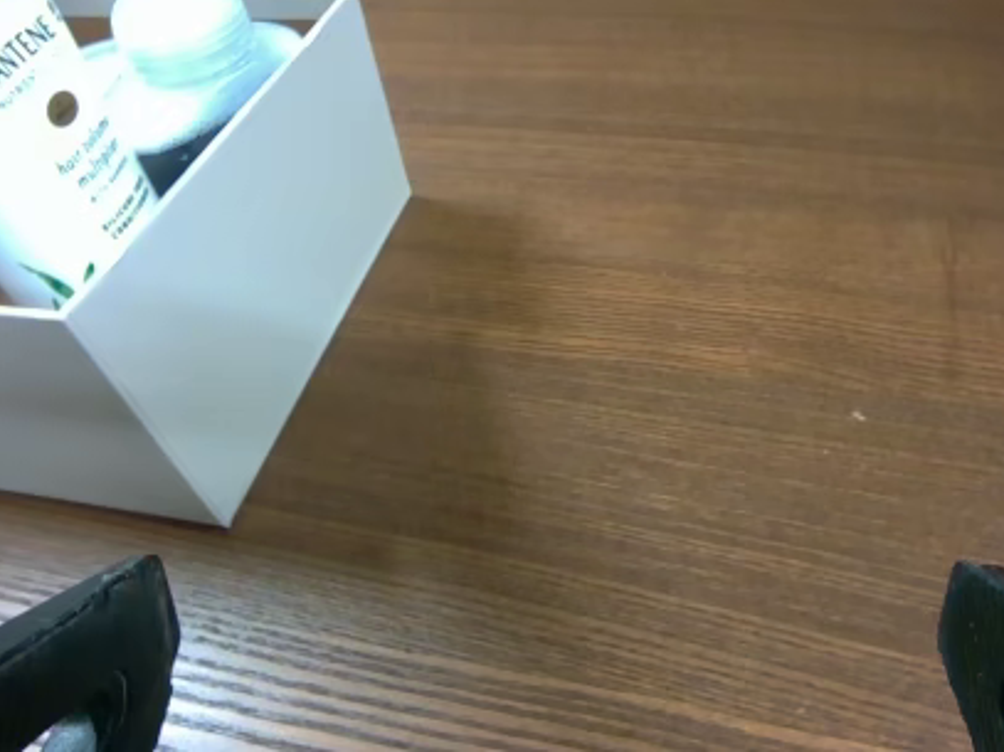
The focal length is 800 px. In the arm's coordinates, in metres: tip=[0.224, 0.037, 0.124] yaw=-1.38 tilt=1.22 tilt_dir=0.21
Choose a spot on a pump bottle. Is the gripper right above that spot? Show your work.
Pump bottle: pixel (168, 25)
Where the gripper would land: below the picture
Offset right in the picture: about -0.133 m
Offset up in the picture: about 0.199 m
Picture right, in the arm's axes = (cos(yaw), sin(yaw)) = (cos(-1.38), sin(-1.38)) = (0.190, -0.982)
Picture up, in the arm's axes = (-sin(yaw), cos(yaw)) = (0.982, 0.190)
Move = offset right * picture right + offset up * picture up = -0.133 * (0.190, -0.982) + 0.199 * (0.982, 0.190) = (0.170, 0.168) m
Target = tip + move = (0.224, 0.037) + (0.170, 0.168) = (0.394, 0.205) m
Length of the move = sqrt(0.170^2 + 0.168^2) = 0.239 m
Lined up (within 0.02 m)? 0.239 >= 0.02, so no
